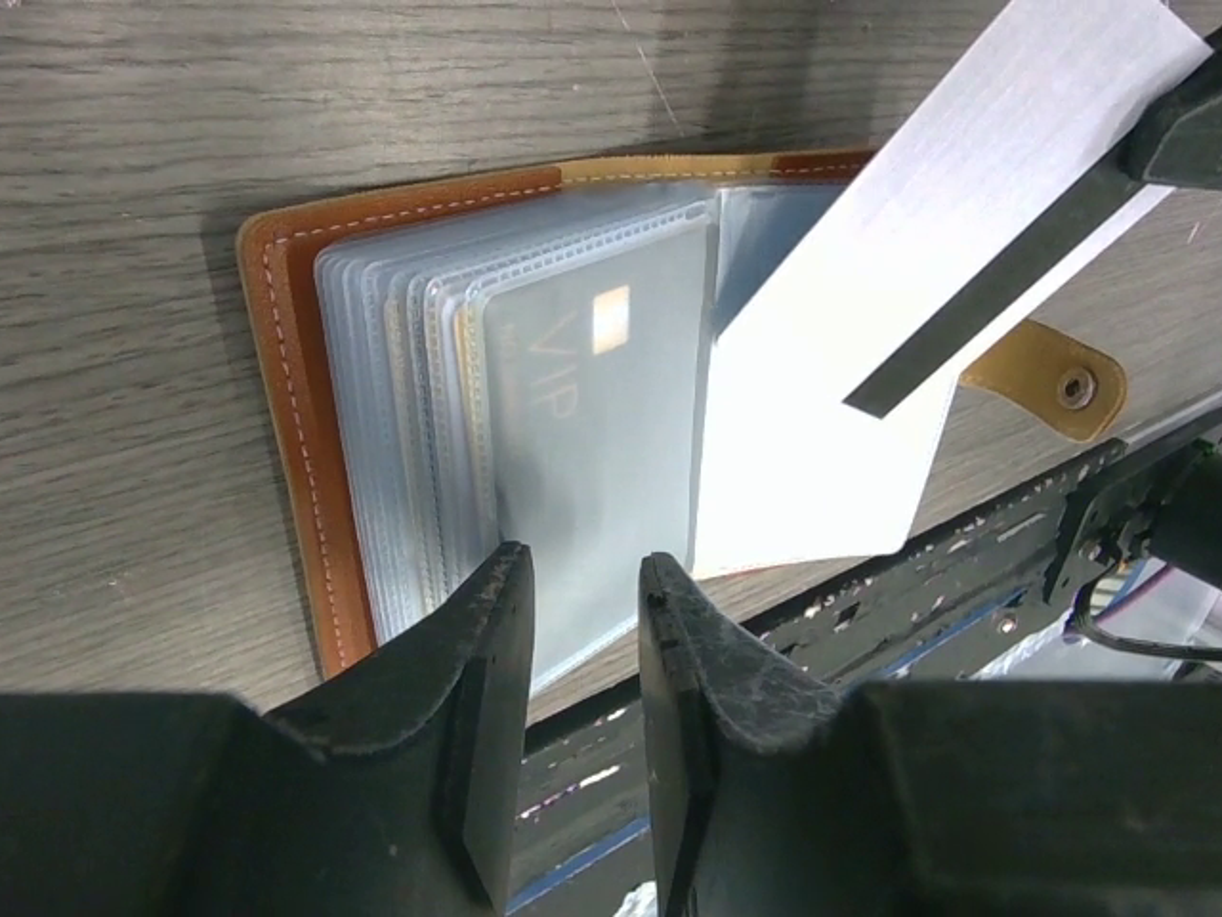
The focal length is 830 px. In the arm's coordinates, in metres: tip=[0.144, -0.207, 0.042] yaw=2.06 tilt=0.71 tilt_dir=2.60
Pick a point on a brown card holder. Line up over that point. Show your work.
Brown card holder: pixel (1047, 371)
Spot straight below the gripper: (555, 542)
Offset right in the image ≈ 0.122 m
Offset up in the image ≈ 0.012 m
Image right, in the arm's axes = (cos(yaw), sin(yaw)) = (cos(2.06), sin(2.06)) = (-0.470, 0.883)
Image up, in the arm's axes = (-sin(yaw), cos(yaw)) = (-0.883, -0.470)
Move = offset right · image right + offset up · image up = 0.122 · (-0.470, 0.883) + 0.012 · (-0.883, -0.470) = (-0.068, 0.102) m
New position = tip + move = (0.144, -0.207) + (-0.068, 0.102) = (0.076, -0.105) m
Distance to move = √((-0.068)² + 0.102²) = 0.123 m
Already lined up (within 0.02 m)? 0.123 ≥ 0.02, so no
